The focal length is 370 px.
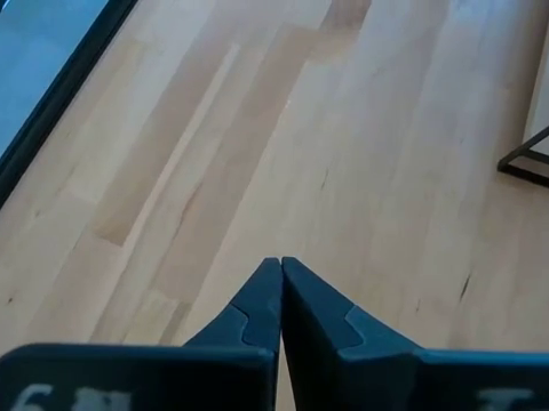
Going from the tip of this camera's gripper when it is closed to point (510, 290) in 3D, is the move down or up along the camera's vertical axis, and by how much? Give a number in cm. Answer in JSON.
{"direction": "down", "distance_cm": 6.3}

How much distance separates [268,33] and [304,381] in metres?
0.47

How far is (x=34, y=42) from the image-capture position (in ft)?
4.90

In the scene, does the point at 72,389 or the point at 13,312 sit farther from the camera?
the point at 13,312

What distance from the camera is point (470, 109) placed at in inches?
17.46

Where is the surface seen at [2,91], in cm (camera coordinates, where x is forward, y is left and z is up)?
(141.0, 110.6, 46.4)

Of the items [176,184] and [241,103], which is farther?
[241,103]

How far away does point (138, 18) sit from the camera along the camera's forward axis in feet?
1.55

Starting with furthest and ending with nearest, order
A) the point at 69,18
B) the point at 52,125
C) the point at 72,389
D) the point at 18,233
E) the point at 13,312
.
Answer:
the point at 69,18 → the point at 52,125 → the point at 18,233 → the point at 13,312 → the point at 72,389

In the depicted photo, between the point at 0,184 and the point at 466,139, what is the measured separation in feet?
1.69

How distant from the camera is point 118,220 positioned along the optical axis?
384 millimetres

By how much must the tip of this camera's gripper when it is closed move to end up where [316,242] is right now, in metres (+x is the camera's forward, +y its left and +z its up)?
(0.275, -0.041, -0.018)

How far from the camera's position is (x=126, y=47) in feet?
1.50

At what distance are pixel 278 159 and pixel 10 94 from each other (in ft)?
4.97

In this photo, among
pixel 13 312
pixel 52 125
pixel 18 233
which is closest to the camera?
pixel 13 312

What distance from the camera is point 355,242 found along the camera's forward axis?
1.267 feet

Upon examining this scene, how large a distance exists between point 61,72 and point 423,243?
0.46 metres

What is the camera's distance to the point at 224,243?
38.0 centimetres

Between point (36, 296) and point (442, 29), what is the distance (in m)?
0.56

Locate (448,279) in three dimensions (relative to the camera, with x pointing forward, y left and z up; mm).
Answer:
(378, -171, -73)

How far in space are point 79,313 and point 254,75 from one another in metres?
0.33

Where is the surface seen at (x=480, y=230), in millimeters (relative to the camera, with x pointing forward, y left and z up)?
(396, -210, -25)

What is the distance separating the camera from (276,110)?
435 millimetres

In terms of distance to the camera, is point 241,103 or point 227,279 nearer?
point 227,279

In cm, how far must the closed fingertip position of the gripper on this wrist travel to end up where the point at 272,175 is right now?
30.2

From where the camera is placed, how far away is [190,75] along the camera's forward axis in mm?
447

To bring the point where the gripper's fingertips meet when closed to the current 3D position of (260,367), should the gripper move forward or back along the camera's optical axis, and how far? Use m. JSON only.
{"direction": "back", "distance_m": 0.075}
